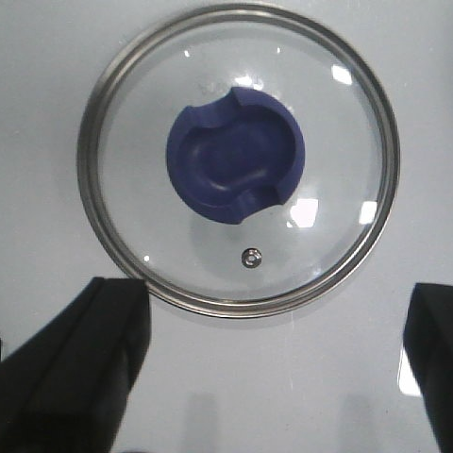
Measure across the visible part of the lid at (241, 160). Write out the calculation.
Actual size ≈ 17.6 cm
Endpoints: (78, 160), (397, 160)
Size in the image = 397 - 78 = 319 px
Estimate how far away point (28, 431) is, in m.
0.07
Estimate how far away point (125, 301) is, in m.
0.10
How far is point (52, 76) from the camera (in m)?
0.26
